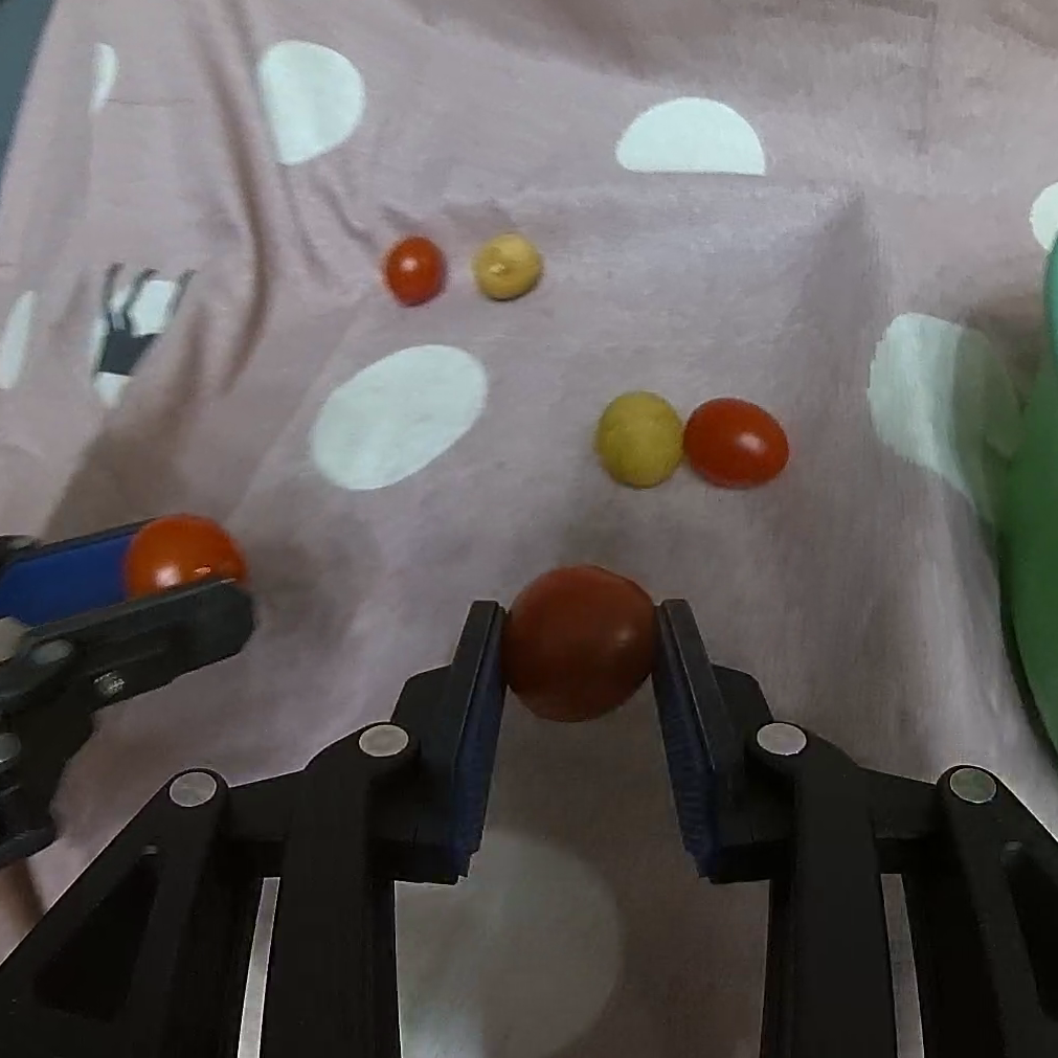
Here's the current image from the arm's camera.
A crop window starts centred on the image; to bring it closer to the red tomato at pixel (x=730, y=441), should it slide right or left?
right
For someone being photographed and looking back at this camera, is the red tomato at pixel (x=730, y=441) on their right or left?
left
